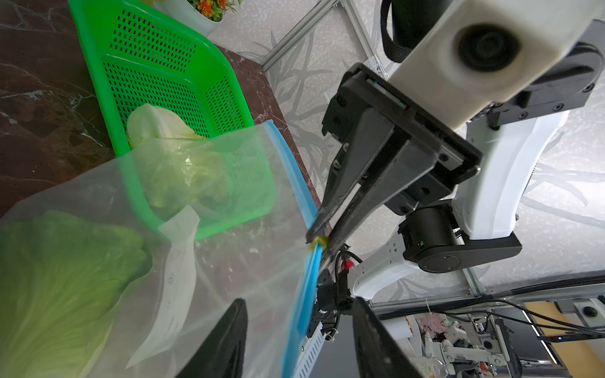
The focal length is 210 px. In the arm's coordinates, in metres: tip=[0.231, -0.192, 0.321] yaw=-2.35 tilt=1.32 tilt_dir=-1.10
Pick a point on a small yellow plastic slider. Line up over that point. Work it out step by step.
Small yellow plastic slider: pixel (318, 240)
Where the gripper would land: (93, 350)
Error right in the picture ≈ 0.011 m
Error up in the picture ≈ 0.035 m
Picture right, in the arm's axes = (cos(yaw), sin(yaw)) = (cos(-2.35), sin(-2.35)) = (-0.703, -0.711)
Picture up, in the arm's axes = (-sin(yaw), cos(yaw)) = (0.711, -0.703)
Move = error right × picture right + error up × picture up = 0.011 × (-0.703, -0.711) + 0.035 × (0.711, -0.703) = (0.017, -0.032) m
New position = tip + move = (0.231, -0.192) + (0.017, -0.032) = (0.248, -0.224) m
Distance to move = √(0.017² + (-0.032)²) = 0.036 m
Lined up before moving (within 0.02 m)? 0.036 ≥ 0.02, so no
